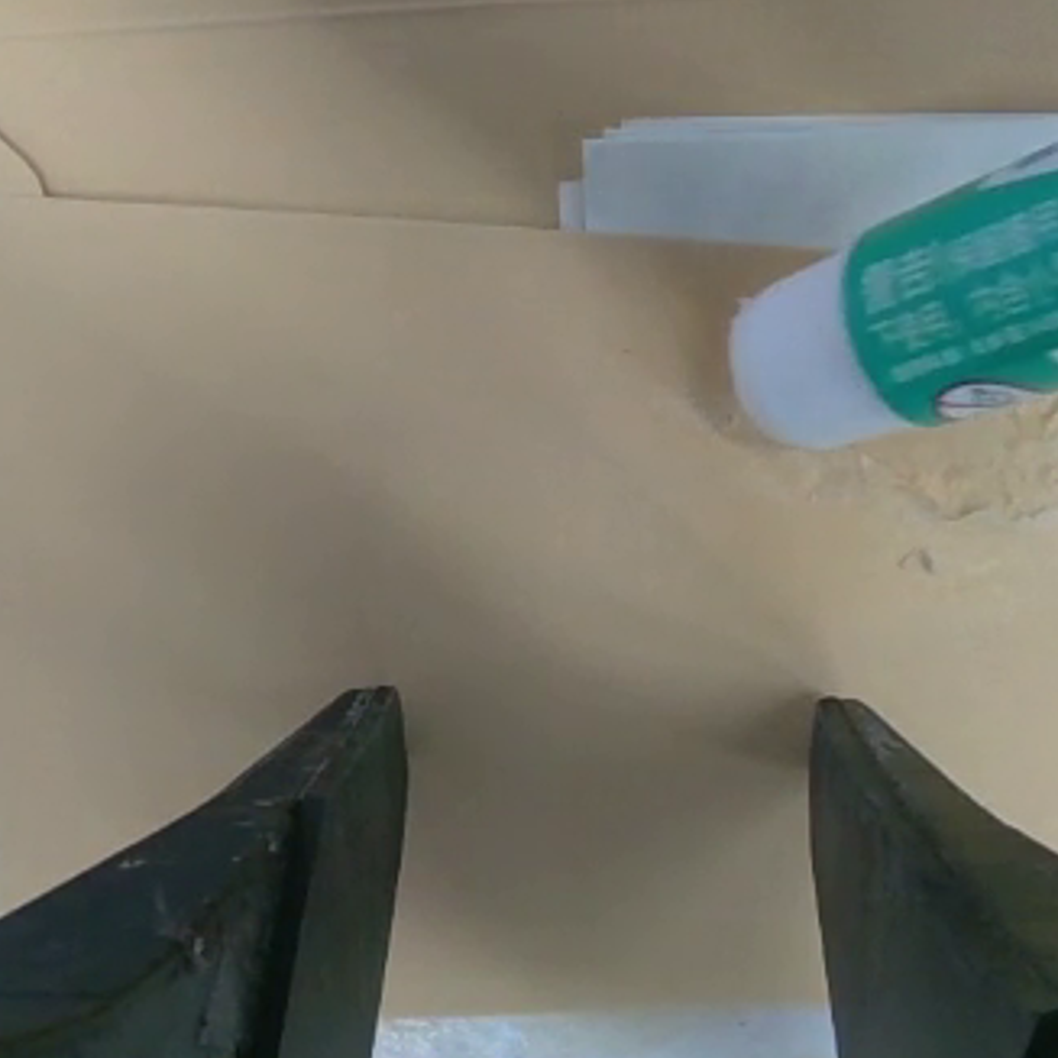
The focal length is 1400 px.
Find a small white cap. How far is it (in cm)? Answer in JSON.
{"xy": [807, 393], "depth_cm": 13.2}
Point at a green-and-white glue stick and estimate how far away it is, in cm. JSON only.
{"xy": [959, 315], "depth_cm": 11.4}
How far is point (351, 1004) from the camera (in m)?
0.12
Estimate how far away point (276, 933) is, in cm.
9.3
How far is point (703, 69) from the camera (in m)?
0.14
